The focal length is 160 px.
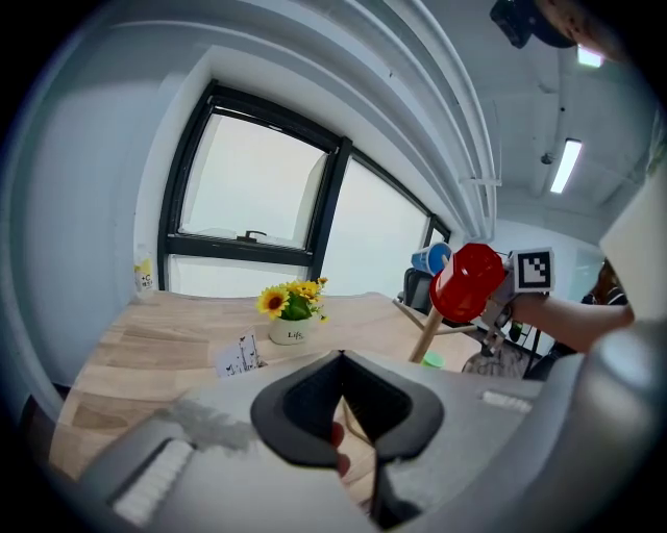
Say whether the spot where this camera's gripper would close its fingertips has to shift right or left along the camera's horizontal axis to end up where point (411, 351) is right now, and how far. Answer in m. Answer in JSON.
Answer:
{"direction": "right", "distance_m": 0.255}

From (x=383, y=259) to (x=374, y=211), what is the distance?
19.89 inches

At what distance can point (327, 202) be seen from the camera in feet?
3.223

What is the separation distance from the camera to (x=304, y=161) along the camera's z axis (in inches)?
35.16

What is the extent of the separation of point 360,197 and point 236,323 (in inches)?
47.62

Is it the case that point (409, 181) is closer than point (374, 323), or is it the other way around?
point (374, 323)

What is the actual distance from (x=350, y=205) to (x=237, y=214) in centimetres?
81.1

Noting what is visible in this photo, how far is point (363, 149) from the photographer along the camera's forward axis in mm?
1001

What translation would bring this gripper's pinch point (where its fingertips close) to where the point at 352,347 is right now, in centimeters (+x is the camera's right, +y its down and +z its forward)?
(3.7, 19.3, 36.5)

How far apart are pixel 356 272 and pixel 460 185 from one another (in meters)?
1.460

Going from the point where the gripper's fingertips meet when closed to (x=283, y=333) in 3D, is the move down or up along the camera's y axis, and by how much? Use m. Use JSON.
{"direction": "down", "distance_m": 0.119}

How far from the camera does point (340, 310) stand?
0.720m

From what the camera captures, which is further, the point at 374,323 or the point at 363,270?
the point at 363,270

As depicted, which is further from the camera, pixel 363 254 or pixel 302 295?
pixel 363 254

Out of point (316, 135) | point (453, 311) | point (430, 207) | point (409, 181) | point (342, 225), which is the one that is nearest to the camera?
point (453, 311)

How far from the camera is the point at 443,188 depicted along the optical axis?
141.0cm

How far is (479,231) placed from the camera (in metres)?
2.371

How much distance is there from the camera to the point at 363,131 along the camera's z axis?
794mm

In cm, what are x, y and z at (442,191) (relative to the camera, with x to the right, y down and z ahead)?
(111.6, -86.3, 140.3)

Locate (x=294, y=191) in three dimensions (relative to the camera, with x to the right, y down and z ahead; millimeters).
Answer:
(-288, -521, 935)

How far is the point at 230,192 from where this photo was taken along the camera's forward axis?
727 mm

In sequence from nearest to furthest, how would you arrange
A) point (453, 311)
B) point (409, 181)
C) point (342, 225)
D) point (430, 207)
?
point (453, 311) → point (342, 225) → point (409, 181) → point (430, 207)

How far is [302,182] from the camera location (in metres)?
0.944

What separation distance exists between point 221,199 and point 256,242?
1.059 feet

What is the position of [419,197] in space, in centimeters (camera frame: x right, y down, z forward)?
(91.5, -83.8, 157.1)

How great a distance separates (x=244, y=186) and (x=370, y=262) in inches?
47.08

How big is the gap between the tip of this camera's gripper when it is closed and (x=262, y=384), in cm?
6.7
